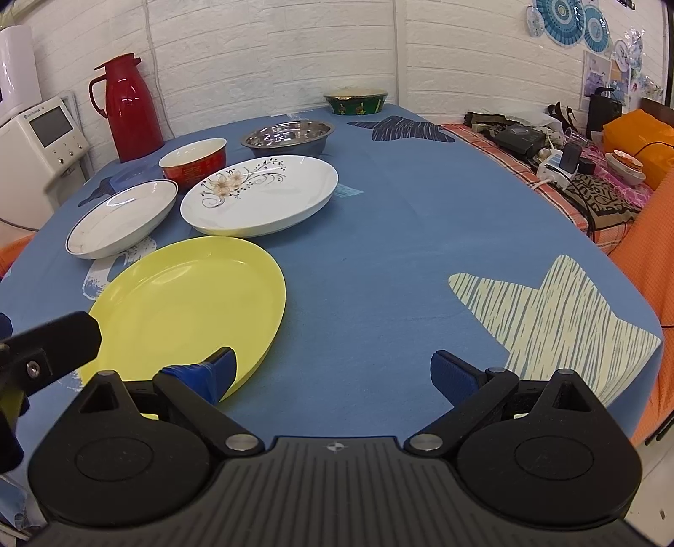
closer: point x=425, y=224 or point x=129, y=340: point x=129, y=340
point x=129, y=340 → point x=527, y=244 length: 37.9 cm
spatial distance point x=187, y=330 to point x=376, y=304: 14.7 cm
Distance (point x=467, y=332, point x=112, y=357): 27.6 cm
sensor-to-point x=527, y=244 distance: 27.7 cm
